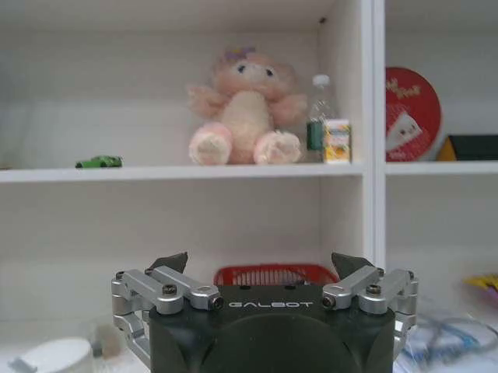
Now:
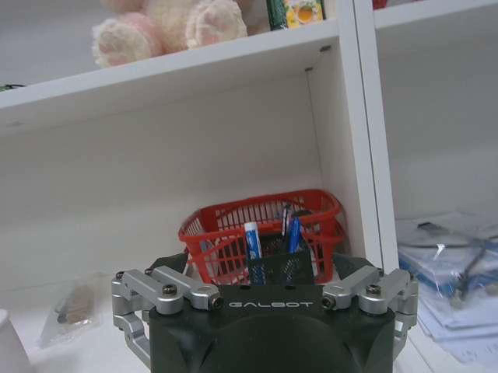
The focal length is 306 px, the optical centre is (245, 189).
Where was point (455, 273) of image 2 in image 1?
[424, 345]
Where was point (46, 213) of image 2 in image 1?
[80, 252]
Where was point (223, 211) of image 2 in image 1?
[239, 272]
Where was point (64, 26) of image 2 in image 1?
[139, 106]
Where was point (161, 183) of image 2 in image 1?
[190, 241]
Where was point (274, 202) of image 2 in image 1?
[281, 270]
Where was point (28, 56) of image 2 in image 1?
[102, 122]
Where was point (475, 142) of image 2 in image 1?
[433, 244]
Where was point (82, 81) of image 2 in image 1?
[184, 171]
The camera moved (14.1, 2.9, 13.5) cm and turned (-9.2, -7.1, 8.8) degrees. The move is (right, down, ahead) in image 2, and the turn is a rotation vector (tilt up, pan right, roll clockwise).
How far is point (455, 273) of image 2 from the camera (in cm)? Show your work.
Same point in image 1: (424, 345)
Lens distortion: small
Corrected for the turn = (424, 345) rotated by (9.2, 7.1, -8.8) degrees = (485, 266)
Shift in x = 485 - 455 = 30 px
Pixels from centre = 485 - 245 = 240 px
Depth = (focal length × move right - pixels from centre × move ahead) / shift = (306 × 14.1 - 240 × 13.5) / 30 = (4314.6 - 3240) / 30 = 1074.6 / 30 = 35.8 cm
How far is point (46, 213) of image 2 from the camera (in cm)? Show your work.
Same point in image 1: (80, 252)
Lens distortion: small
Corrected for the turn = (80, 252) rotated by (9.2, 7.1, -8.8) degrees = (136, 220)
Shift in x = 136 - 46 = 90 px
Pixels from centre = 136 - 245 = -109 px
Depth = (focal length × move right - pixels from centre × move ahead) / shift = (306 × 14.1 - (-109) × 13.5) / 90 = (4314.6 - (-1471.5)) / 90 = 5786.1 / 90 = 64.3 cm
